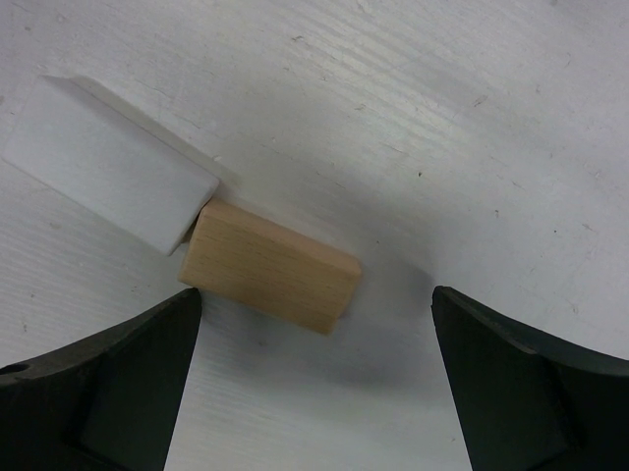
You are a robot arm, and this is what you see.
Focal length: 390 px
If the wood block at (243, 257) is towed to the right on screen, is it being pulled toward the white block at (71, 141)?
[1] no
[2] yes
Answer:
1
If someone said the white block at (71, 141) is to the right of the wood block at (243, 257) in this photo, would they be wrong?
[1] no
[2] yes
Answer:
2
